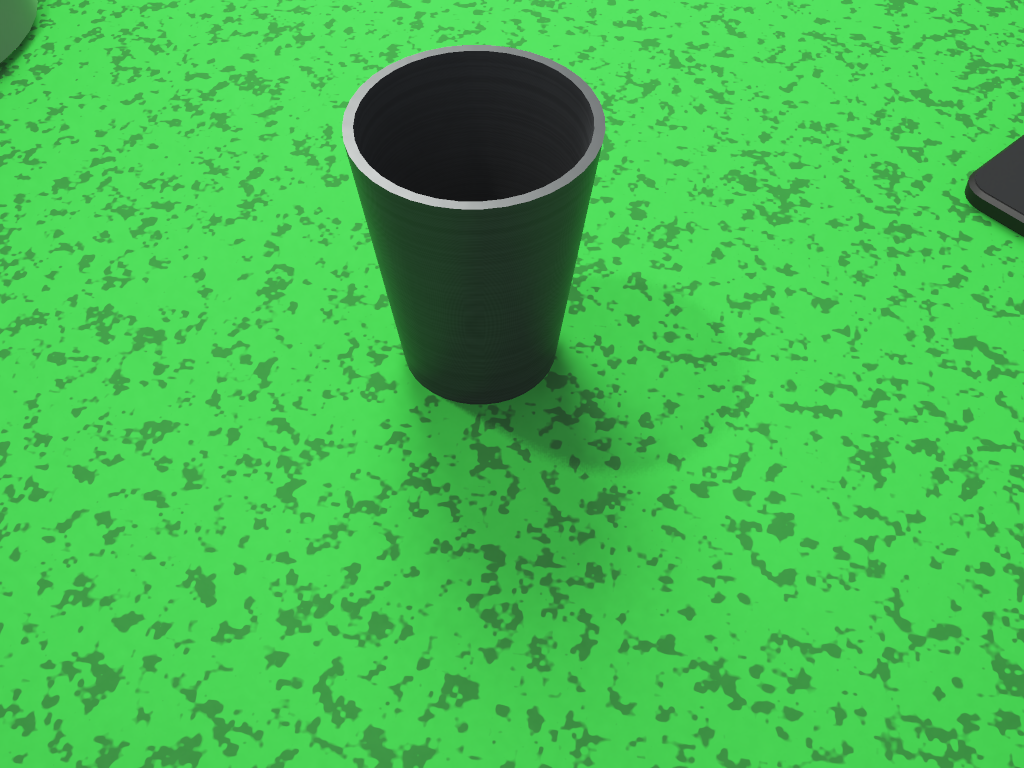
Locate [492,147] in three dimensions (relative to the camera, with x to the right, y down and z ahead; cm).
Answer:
(-0.6, -7.2, 36.8)

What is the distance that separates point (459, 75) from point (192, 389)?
0.129 m

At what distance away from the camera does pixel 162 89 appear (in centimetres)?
48.4

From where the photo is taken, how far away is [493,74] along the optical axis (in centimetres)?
35.1

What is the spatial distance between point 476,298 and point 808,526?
0.117m

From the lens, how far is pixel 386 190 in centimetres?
30.8

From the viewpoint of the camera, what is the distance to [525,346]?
14.14 inches

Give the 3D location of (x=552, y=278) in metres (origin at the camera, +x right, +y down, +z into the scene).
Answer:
(0.011, -0.030, 0.340)

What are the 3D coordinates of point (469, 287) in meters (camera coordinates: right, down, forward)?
(-0.012, -0.026, 0.329)

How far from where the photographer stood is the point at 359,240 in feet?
1.401

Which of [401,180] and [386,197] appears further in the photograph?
[401,180]

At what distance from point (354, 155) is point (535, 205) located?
50 mm

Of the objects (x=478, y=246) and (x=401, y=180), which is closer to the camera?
(x=478, y=246)

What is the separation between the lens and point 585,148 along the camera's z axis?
0.337m

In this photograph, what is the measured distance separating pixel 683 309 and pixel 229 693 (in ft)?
0.627

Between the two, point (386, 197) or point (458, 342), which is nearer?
point (386, 197)

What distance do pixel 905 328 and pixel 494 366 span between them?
14.1 centimetres

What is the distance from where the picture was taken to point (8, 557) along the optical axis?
343 mm

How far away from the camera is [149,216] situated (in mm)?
435

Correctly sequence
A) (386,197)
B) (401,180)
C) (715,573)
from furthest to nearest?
1. (401,180)
2. (715,573)
3. (386,197)

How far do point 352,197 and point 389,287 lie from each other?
0.331 feet

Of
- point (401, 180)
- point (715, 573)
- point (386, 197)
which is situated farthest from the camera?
point (401, 180)

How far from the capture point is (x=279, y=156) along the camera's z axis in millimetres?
457
